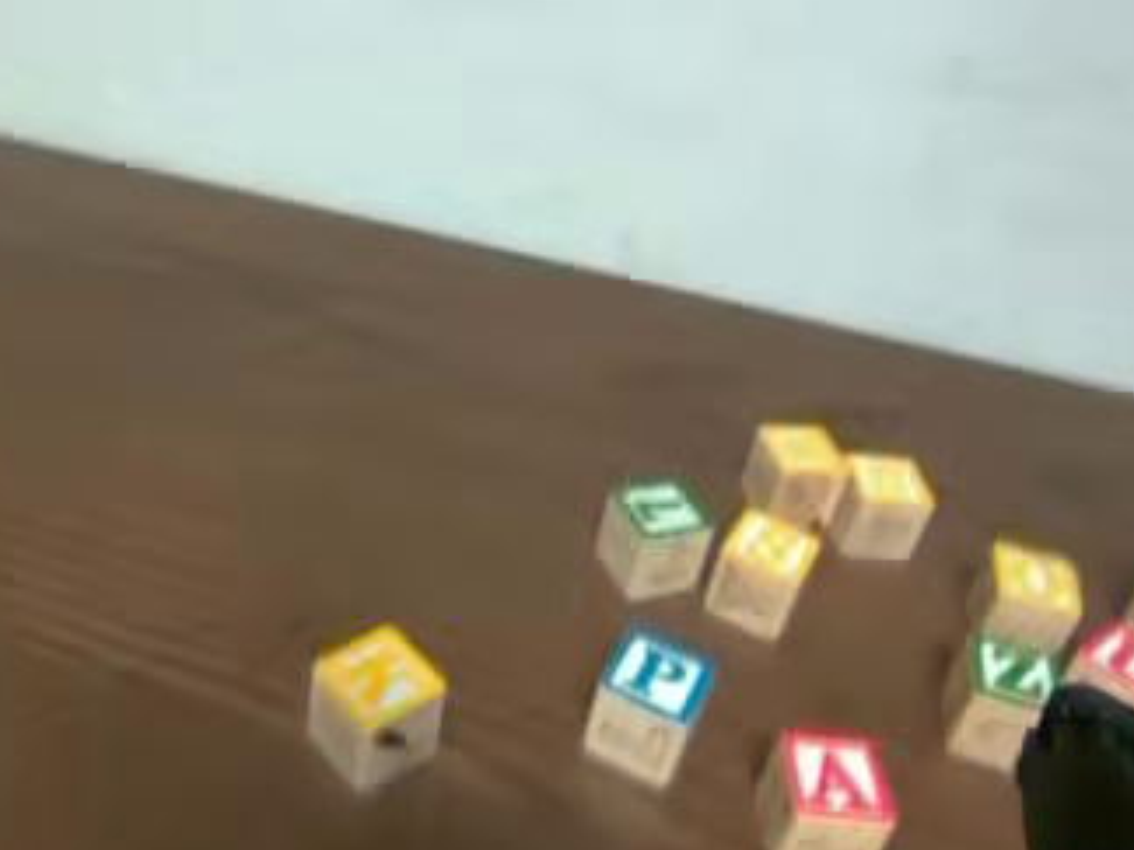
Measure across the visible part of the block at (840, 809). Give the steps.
Actual size ≈ 3.9 cm
Opposite edges: (759, 801), (899, 815)
Apparent size = √((899 - 759)² + (815 - 801)²) = 141 px
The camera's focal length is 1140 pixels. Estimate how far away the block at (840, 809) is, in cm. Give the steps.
Depth = focal length · actual size / apparent size = 1140 · 3.9 / 141 = 31.5 cm
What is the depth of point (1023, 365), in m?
0.61
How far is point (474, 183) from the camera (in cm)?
63.8
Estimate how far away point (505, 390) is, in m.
0.53
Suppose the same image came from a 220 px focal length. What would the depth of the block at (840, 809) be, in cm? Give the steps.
Depth = focal length · actual size / apparent size = 220 · 3.9 / 141 = 6.1 cm
